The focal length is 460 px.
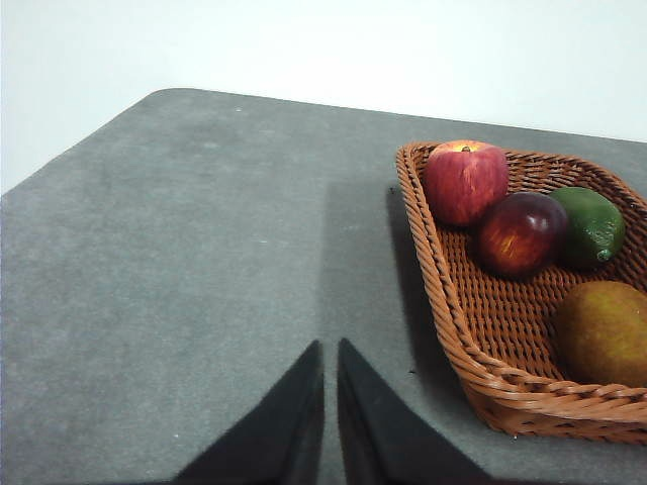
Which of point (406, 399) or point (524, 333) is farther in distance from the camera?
point (524, 333)

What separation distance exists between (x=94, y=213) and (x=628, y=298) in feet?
1.264

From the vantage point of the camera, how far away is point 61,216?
37.2 cm

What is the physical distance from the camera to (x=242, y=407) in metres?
0.240

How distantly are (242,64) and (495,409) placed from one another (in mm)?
603

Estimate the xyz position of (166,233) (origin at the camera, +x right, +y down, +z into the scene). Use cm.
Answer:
(-13.1, -0.7, 36.6)

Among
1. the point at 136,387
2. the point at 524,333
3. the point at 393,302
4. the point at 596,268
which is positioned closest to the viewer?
the point at 136,387

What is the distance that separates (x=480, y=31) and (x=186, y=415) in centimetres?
62.4

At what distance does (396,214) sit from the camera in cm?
43.4

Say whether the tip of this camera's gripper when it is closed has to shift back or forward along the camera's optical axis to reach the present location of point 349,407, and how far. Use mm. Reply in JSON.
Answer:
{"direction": "back", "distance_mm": 25}

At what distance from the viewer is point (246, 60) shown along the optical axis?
668 mm

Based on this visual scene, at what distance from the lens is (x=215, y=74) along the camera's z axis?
68.0cm

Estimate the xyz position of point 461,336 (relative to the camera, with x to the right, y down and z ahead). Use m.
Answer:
(0.060, 0.043, 0.211)

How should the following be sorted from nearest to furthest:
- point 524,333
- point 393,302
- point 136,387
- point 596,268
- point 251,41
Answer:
point 136,387 → point 524,333 → point 393,302 → point 596,268 → point 251,41

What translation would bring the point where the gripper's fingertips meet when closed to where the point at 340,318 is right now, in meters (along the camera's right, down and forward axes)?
(0.005, 0.021, 0.181)

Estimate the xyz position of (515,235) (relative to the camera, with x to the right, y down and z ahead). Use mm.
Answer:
(127, -5, 318)

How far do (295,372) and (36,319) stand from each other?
0.794 ft

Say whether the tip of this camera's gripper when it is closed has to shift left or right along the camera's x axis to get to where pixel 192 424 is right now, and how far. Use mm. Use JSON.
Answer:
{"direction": "left", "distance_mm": 70}

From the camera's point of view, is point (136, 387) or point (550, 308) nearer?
point (136, 387)

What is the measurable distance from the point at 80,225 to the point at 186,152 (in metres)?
0.170

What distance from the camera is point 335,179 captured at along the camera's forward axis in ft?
1.594

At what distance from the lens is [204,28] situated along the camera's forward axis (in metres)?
0.644

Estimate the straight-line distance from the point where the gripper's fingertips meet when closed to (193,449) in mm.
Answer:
134

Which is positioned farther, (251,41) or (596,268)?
(251,41)

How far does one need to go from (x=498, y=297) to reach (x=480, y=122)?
46.5 centimetres

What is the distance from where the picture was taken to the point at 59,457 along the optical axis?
0.207 metres

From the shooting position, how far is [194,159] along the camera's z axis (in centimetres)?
49.1
